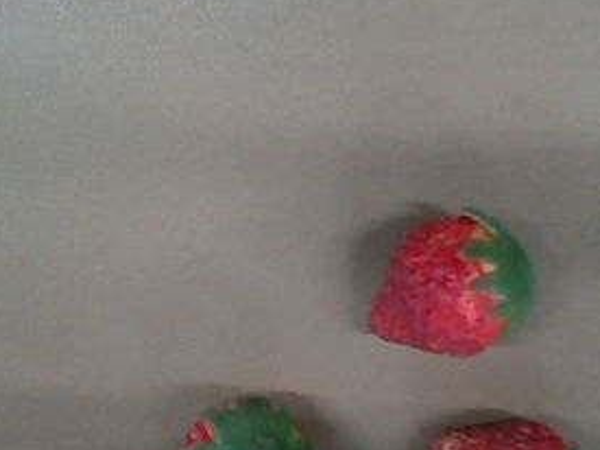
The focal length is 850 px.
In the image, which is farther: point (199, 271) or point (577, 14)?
point (199, 271)

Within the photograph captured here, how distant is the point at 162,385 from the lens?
8.41 inches

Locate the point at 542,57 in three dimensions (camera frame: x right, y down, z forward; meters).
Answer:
(0.054, -0.037, 0.189)

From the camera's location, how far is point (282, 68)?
195mm

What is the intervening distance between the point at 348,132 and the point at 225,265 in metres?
0.044

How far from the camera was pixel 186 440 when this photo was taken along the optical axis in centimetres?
19.8

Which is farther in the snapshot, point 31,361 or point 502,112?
point 31,361

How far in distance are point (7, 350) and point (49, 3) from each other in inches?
3.37

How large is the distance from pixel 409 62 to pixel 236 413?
89 millimetres

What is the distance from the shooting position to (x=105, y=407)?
21.6 centimetres

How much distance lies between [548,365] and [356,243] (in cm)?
5.6

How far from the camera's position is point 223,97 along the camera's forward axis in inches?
7.78

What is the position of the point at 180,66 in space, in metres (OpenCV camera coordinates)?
(-0.027, -0.036, 0.197)

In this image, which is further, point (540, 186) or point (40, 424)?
point (40, 424)

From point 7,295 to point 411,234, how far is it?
102 millimetres

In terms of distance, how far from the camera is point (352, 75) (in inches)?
7.63

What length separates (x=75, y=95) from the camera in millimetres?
201

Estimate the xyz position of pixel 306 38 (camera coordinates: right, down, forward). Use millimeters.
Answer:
(2, -42, 193)

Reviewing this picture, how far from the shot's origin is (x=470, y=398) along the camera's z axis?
8.14 inches

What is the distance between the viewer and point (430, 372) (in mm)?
207
